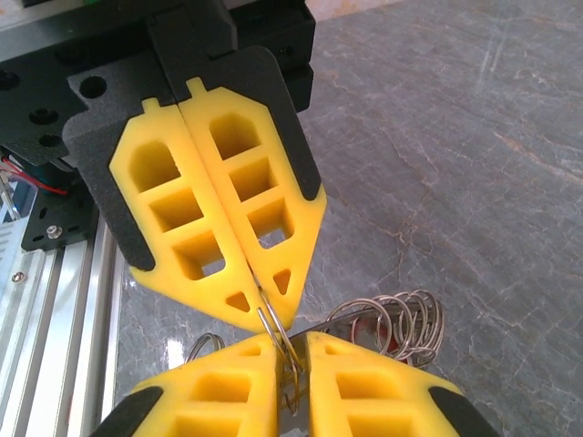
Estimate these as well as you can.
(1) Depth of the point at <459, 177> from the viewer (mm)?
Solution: 334 mm
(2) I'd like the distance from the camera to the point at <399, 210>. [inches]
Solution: 12.6 in
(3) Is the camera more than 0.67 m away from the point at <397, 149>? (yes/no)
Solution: no
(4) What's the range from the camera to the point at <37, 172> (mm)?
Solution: 361 mm
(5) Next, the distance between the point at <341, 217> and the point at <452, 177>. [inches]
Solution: 4.5 in
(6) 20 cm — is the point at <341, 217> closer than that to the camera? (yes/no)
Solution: no
